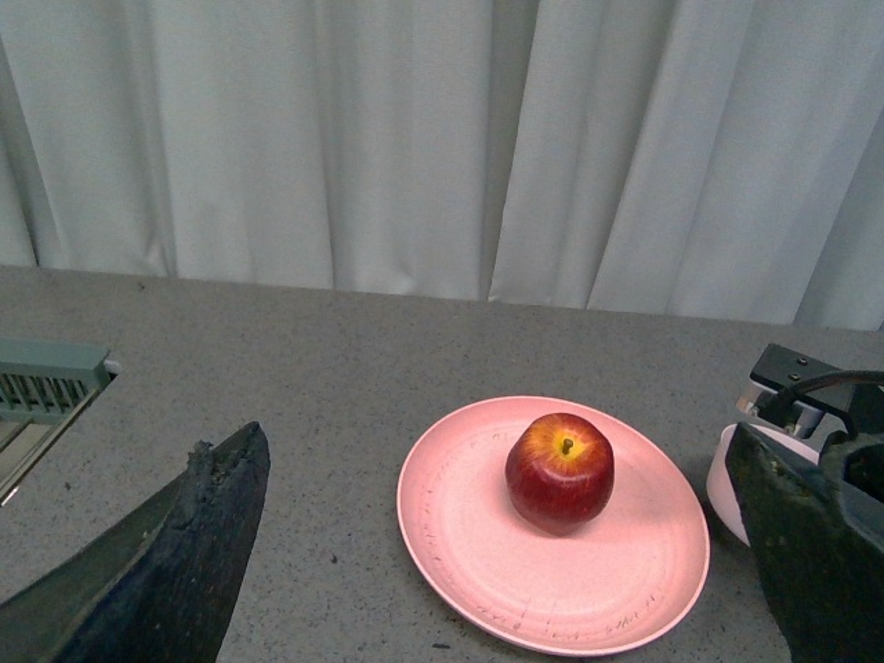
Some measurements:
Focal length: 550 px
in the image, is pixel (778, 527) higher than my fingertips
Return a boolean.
False
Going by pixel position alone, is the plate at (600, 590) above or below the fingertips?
Below
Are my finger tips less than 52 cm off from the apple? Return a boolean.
True
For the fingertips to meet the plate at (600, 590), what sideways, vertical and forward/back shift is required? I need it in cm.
right 10.0; down 27.2; forward 16.2
